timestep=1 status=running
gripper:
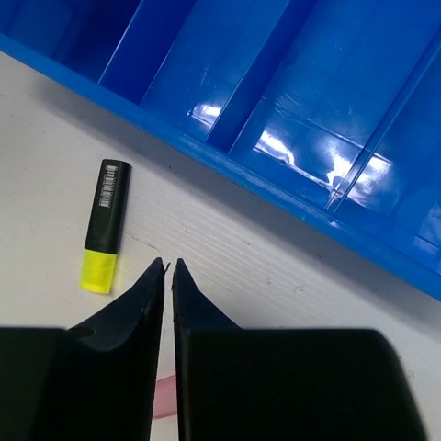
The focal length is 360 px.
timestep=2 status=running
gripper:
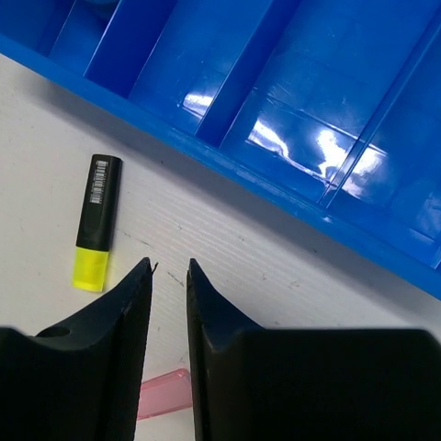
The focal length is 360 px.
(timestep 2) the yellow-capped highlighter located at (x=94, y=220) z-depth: 27.1 cm
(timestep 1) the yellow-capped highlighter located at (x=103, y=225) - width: 2.6 cm
